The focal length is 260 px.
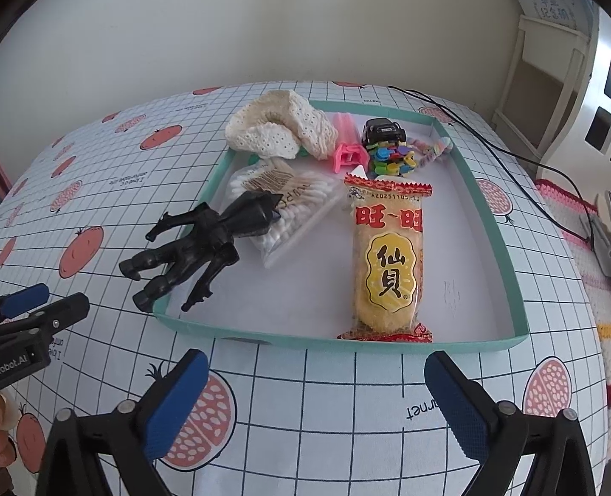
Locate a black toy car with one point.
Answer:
[384,131]

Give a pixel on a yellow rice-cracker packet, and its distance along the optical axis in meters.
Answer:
(388, 269), 0.133 meters

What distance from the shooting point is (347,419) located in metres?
0.120

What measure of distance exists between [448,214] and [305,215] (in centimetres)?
13.3

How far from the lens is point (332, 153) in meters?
0.227

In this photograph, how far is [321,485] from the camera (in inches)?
3.79

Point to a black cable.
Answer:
(491,146)

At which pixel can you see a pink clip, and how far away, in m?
[348,156], 0.233 m

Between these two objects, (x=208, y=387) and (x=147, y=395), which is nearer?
(x=147, y=395)

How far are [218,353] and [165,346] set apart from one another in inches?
1.55

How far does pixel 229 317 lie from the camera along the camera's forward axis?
15.8 centimetres

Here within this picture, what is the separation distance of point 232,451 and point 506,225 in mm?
300

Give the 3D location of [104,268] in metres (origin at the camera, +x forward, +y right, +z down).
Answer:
(0.188, -0.185, 0.013)

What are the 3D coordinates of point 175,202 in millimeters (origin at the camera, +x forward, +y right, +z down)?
(232, -127, -47)

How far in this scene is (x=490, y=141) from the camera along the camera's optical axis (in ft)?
1.070

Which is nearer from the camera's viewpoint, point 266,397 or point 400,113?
point 266,397

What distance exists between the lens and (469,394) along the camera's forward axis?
6.2 centimetres

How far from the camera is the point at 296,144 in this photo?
8.62 inches

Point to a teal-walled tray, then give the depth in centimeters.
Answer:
(494, 231), 16.7 centimeters

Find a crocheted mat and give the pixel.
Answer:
(573, 214)

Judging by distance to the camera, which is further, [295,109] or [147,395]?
[295,109]

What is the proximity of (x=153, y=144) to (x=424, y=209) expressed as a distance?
370mm

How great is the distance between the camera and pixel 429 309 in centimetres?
15.7
